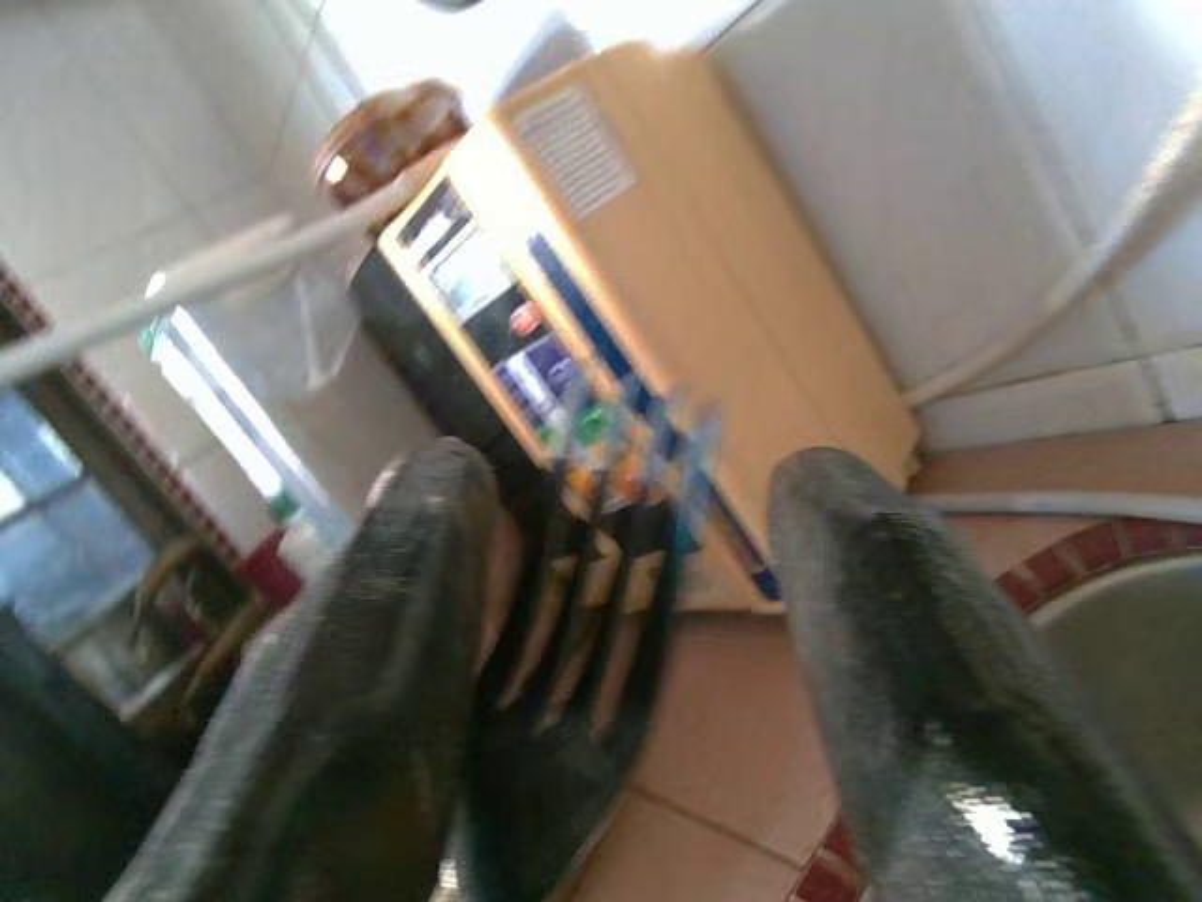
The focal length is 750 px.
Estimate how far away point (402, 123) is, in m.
0.466
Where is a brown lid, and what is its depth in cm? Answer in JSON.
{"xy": [385, 132], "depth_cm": 46.2}
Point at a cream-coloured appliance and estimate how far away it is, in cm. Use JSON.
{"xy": [658, 318], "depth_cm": 33.6}
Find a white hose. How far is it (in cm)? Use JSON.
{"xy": [1084, 290], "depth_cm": 34.6}
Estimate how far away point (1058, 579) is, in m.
0.324
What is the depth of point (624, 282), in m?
0.330
